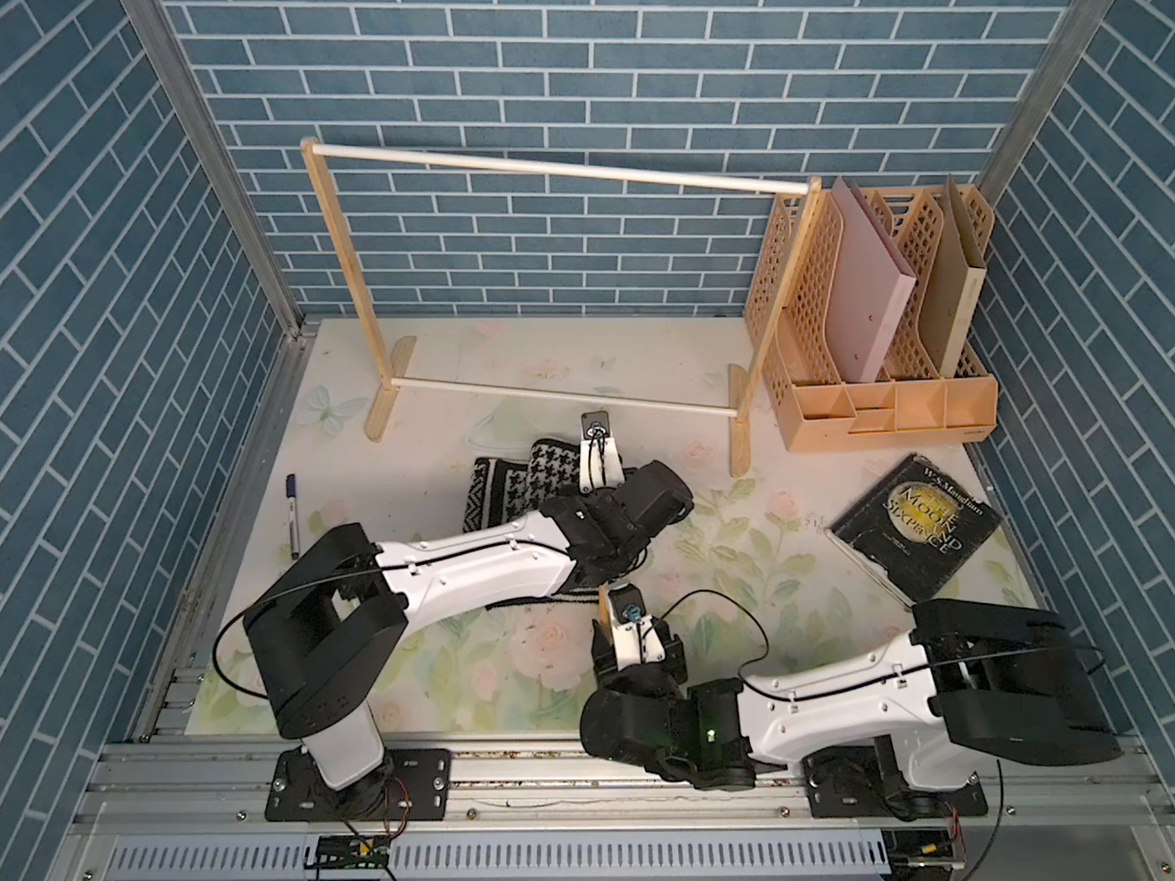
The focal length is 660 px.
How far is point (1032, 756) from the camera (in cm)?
43.8
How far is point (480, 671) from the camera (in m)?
0.84
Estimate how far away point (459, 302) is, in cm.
125.2
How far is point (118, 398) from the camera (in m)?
0.80
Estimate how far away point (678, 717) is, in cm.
61.1
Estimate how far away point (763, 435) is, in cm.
107.8
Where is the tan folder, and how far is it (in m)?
(958, 271), 0.901 m
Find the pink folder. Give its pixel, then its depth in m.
(873, 282), 0.890 m
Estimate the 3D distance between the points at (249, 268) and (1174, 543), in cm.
135.3
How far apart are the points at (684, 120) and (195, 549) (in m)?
0.96
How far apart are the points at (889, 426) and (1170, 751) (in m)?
0.49
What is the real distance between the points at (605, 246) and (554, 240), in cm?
9.1
